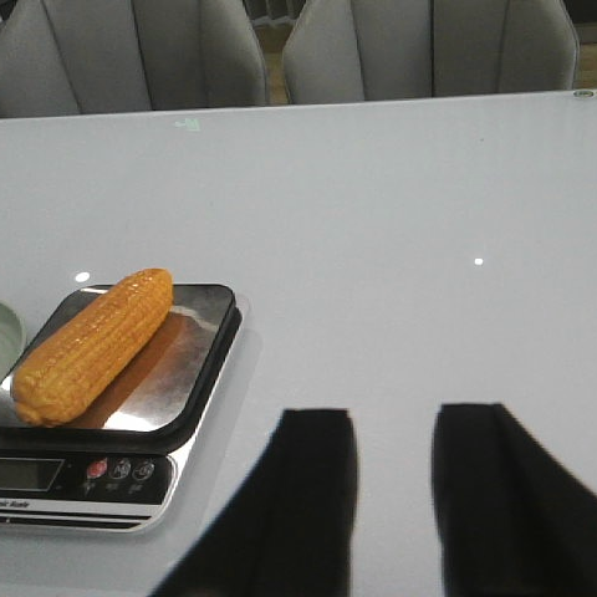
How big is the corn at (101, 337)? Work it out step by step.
Real span ≈ 13.0 cm
Endpoints: (21, 418), (167, 272)
Span in pixels = √((167 - 21)² + (418 - 272)²) = 206 px
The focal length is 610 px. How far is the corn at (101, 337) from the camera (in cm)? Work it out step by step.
Distance = focal length · real span / span in pixels = 610 · 13.0 / 206 = 38.5 cm
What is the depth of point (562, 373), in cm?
42.5
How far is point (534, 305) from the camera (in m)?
0.483
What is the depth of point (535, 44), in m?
0.965
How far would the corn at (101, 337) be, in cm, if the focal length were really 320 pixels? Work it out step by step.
Distance = focal length · real span / span in pixels = 320 · 13.0 / 206 = 20.2 cm
